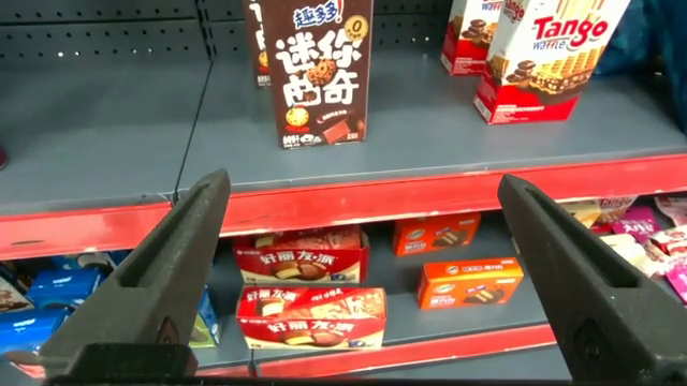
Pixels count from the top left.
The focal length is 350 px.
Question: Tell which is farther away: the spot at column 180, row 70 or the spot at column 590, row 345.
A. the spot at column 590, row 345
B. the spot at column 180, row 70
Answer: B.

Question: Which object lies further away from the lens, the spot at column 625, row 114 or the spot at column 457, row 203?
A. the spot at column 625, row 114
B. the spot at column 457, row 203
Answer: A.

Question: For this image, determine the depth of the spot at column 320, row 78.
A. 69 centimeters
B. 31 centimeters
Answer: B.

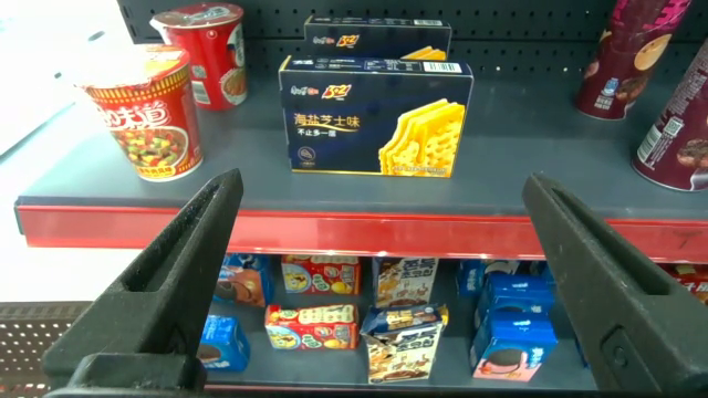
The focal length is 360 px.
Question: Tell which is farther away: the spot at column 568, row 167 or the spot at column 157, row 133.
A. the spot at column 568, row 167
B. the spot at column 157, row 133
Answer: A.

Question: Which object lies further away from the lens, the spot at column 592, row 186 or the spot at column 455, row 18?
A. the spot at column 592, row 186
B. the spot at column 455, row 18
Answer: B.

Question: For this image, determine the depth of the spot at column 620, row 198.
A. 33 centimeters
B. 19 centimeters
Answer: A.

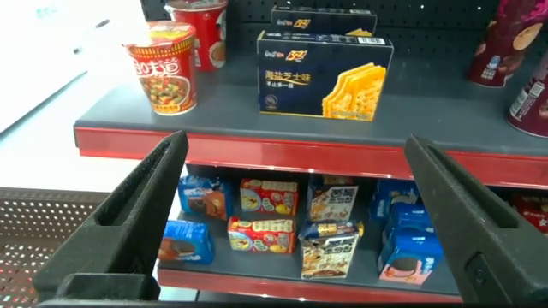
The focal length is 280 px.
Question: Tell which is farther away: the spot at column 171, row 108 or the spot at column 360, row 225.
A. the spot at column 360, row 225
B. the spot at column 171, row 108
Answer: A.

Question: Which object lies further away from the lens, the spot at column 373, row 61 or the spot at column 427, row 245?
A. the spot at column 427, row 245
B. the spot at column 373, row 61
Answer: A.

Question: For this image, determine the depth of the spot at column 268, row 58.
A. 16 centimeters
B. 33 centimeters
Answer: B.

